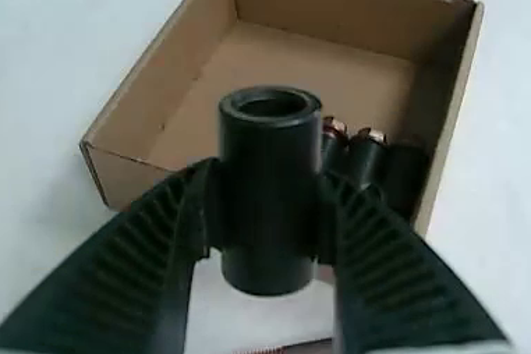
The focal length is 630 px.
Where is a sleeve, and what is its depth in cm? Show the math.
Location: (269, 159)
Edges: (268, 296), (270, 85)
Span in the image = √((270 - 268)² + (296 - 85)²) = 211 px
True span ≈ 4.5 cm
Distance = focal length · true span / span in the image = 630 · 4.5 / 211 = 13.4 cm
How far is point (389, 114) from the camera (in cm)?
34.5
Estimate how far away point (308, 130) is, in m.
0.12
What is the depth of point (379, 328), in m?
0.09
